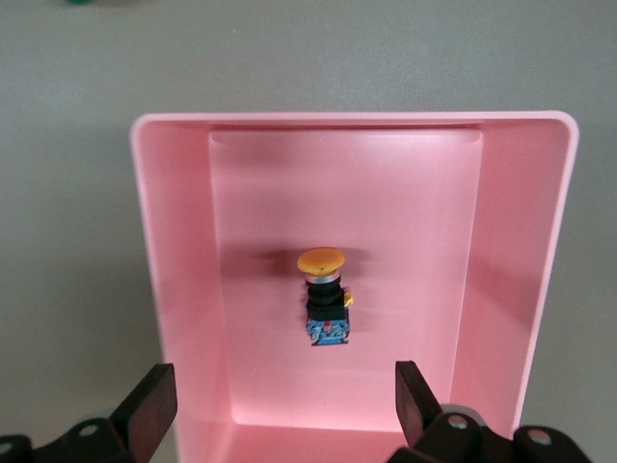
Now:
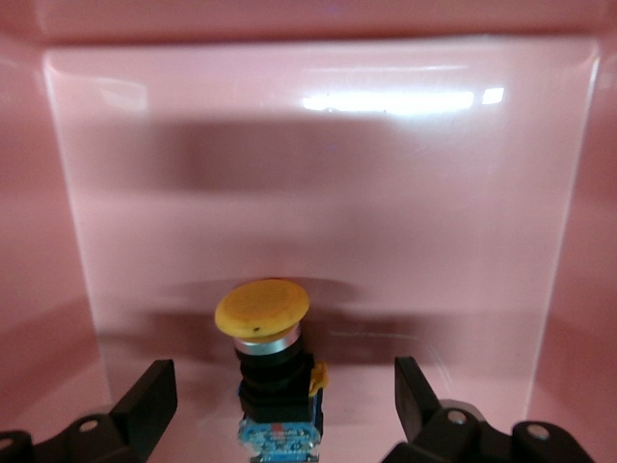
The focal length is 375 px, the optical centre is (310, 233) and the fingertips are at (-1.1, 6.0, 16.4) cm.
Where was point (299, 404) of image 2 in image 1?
[339, 310]
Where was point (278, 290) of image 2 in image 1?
[329, 252]
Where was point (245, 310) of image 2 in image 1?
[315, 260]
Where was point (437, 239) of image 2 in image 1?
[409, 226]
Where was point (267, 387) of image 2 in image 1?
[322, 301]
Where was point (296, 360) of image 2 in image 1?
[337, 288]
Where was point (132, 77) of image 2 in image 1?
[252, 140]
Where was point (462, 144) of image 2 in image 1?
[419, 179]
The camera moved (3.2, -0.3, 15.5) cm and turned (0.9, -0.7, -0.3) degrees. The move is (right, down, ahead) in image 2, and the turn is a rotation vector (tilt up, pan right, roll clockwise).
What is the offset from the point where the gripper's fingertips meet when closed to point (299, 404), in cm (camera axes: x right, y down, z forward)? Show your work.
Same point in image 1: (339, 310)
Lens distortion: small
Without the rotation = (339, 310) rotated by (-0.9, 0.7, 0.3) degrees = (343, 316)
Shift in y = 316 - 404 = -88 px
Pixels from centre = 316 - 233 = 83 px
Depth = (focal length · move down - pixels from centre · move ahead) / shift = (375 · (-0.3) - 83 · 15.5) / (-88) = (-112.5 - 1286.5) / (-88) = -1399 / (-88) = 15.9 cm
Right of the camera = (x - centre x) · depth / focal length = (299 - 310) · 15.9 / 375 = -0.5 cm
Down from the camera = (y - centre y) · depth / focal length = (404 - 233) · 15.9 / 375 = 7.3 cm
Offset = (right, down, depth) - fingertips = (-0.5, 7.3, 15.9) - (-1.1, 6.0, 16.4) = (0.6, 1.3, -0.5) cm
Would the fingertips close on that exact spot? maybe
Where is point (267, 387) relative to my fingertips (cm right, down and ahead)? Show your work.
Same point in image 1: (322, 301)
Lens distortion: small
Without the rotation = (322, 301) rotated by (-0.9, 0.7, 0.3) degrees = (326, 307)
Shift in y = 307 - 387 = -80 px
Pixels from centre = 307 - 233 = 74 px
Depth = (focal length · move down - pixels from centre · move ahead) / shift = (375 · (-0.3) - 74 · 15.5) / (-80) = (-112.5 - 1147) / (-80) = -1259.5 / (-80) = 15.7 cm
Right of the camera = (x - centre x) · depth / focal length = (267 - 310) · 15.7 / 375 = -1.8 cm
Down from the camera = (y - centre y) · depth / focal length = (387 - 233) · 15.7 / 375 = 6.4 cm
Offset = (right, down, depth) - fingertips = (-1.8, 6.4, 15.7) - (-1.1, 6.0, 16.4) = (-0.7, 0.4, -0.7) cm
Would the fingertips close on that exact spot? yes
